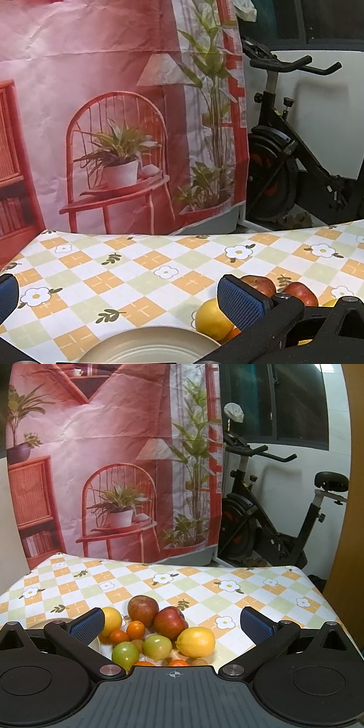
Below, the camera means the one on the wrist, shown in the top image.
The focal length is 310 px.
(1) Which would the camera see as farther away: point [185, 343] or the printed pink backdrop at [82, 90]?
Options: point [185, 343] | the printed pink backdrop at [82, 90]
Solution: the printed pink backdrop at [82, 90]
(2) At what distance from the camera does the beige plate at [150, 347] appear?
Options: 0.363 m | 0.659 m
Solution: 0.363 m
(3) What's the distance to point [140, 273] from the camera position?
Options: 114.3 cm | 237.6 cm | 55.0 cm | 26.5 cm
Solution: 55.0 cm
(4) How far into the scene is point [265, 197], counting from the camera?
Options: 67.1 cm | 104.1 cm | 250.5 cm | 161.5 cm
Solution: 161.5 cm
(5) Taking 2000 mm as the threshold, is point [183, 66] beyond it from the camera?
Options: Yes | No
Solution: No
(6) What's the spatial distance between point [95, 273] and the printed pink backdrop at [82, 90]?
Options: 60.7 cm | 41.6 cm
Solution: 60.7 cm
